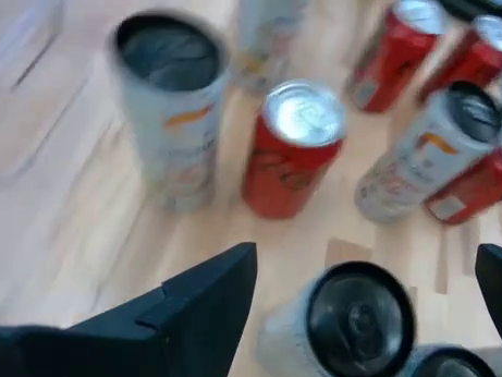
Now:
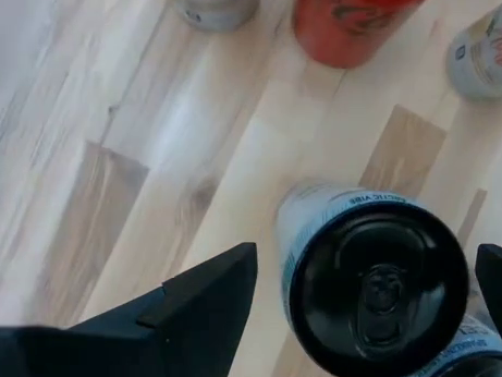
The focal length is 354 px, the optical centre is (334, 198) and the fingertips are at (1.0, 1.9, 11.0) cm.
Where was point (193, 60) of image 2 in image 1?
[168, 236]
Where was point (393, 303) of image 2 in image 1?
[371, 325]
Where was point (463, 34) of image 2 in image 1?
[361, 181]
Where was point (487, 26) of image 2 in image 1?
[374, 173]
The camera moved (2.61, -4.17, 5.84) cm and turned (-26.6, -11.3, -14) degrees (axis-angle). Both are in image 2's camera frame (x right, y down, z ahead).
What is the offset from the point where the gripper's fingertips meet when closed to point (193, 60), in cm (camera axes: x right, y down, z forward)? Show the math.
In image 1: (168, 236)
Lens distortion: small
Without the rotation = (168, 236) rotated by (26.6, 11.3, 14) degrees = (254, 35)
Parallax in x = 254 − 193 = 61 px
Pixels from centre = 254 − 334 = -80 px
Depth = (focal length × move right − pixels from centre × move ahead) / parallax = (354 × 2.61 − (-80) × 5.84) / 61 = (923.94 − (-467.2)) / 61 = 1391.14 / 61 = 22.8 cm
Right of the camera = (x − centre x) × depth / focal length = (193 − 334) × 22.8 / 354 = -9.1 cm
Down from the camera = (y − centre y) × depth / focal length = (60 − 198) × 22.8 / 354 = -8.9 cm
From the fingertips = (right, down, depth) − fingertips = (-9.1, -8.9, 22.8) − (1.0, 1.9, 11.0) = (-10.1, -10.8, 11.8) cm
Would closing now pinch that exact spot? no
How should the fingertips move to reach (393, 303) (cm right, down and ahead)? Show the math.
In image 1: (371, 325)
Lens distortion: small
Without the rotation = (371, 325) rotated by (26.6, 11.3, 14) degrees = (429, 171)
Parallax in y = 171 − 303 = -132 px
Pixels from centre = 171 − 198 = -27 px
Depth = (focal length × move down − pixels from centre × move ahead) / parallax = (354 × (-4.17) − (-27) × 5.84) / (-132) = (-1476.18 − (-157.68)) / (-132) = -1318.5 / (-132) = 10.0 cm
Right of the camera = (x − centre x) × depth / focal length = (393 − 334) × 10.0 / 354 = 1.7 cm
Down from the camera = (y − centre y) × depth / focal length = (303 − 198) × 10.0 / 354 = 3.0 cm
From the fingertips = (right, down, depth) − fingertips = (1.7, 3.0, 10.0) − (1.0, 1.9, 11.0) = (0.7, 1.1, -1.0) cm
Would closing now pinch that exact spot? yes
